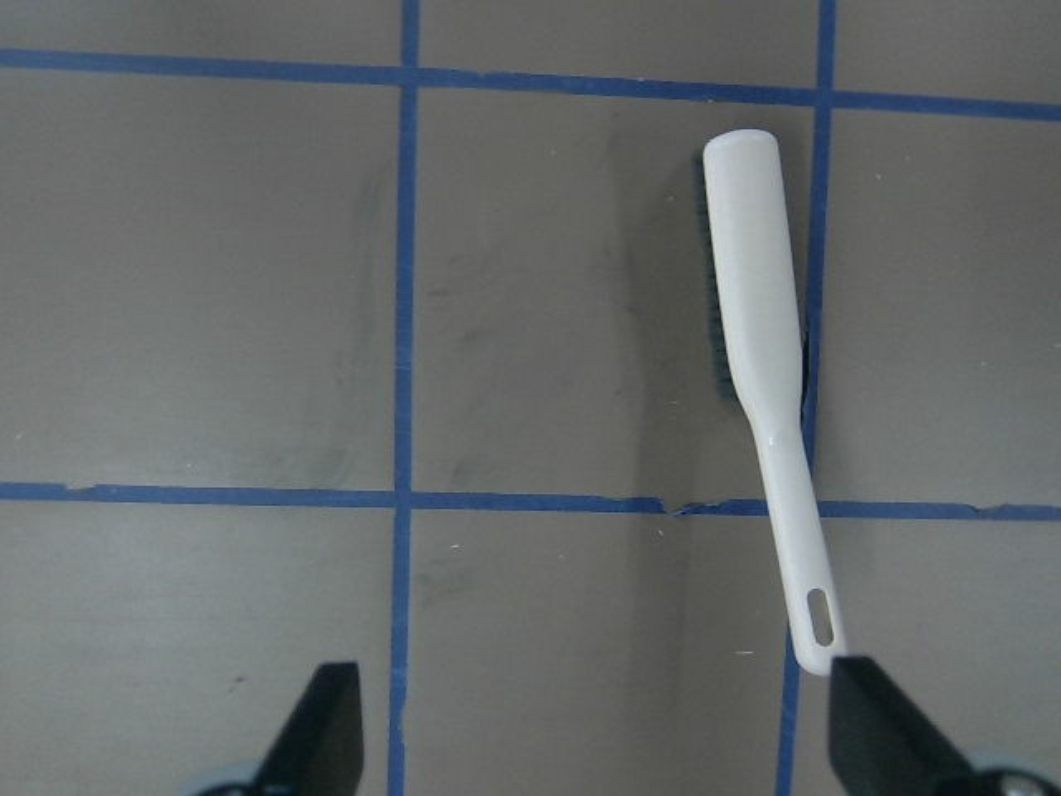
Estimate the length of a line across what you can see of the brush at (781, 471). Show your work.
True size ≈ 27.1 cm
Edge pixels: (735, 132), (808, 671)
Size in pixels = √((808 - 735)² + (671 - 132)²) = 544 px
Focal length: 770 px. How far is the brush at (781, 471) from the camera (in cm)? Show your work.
Depth = focal length · true size / size in pixels = 770 · 27.1 / 544 = 38.4 cm
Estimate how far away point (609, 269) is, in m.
0.441
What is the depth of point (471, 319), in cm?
43.9
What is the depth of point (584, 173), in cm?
43.5
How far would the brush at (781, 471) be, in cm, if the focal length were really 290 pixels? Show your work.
Depth = focal length · true size / size in pixels = 290 · 27.1 / 544 = 14.4 cm
